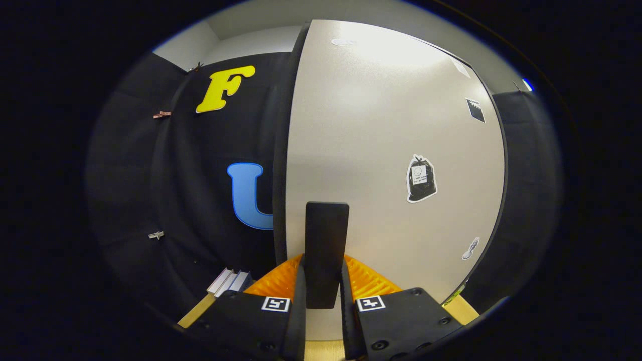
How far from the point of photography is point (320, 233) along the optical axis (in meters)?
0.12

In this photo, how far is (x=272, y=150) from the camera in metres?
0.57

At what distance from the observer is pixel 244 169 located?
1.835 ft

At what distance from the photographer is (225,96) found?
0.52 m

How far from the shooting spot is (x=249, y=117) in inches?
21.62

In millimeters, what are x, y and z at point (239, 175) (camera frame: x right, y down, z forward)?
(-323, -51, 560)

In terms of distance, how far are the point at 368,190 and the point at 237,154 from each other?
0.57 meters

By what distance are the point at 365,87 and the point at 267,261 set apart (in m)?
0.73

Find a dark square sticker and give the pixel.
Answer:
(475, 109)

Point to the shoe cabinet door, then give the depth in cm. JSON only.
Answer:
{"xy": [391, 151], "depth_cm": 15.5}

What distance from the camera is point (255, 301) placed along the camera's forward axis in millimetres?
63

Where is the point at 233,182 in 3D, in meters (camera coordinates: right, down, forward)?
(-0.351, -0.021, 0.560)

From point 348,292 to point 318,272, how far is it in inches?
1.61

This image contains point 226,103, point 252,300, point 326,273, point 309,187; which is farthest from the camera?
point 226,103

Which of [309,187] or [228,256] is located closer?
[309,187]

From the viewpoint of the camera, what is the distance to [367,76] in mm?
147

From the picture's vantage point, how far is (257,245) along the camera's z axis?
59.7 cm

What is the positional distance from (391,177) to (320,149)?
7.8cm

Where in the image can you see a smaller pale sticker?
(471, 248)

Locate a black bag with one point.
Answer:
(420,178)

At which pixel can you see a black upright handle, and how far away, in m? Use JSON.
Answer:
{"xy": [327, 253], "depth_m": 0.123}

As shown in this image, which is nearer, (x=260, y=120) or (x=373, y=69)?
(x=373, y=69)
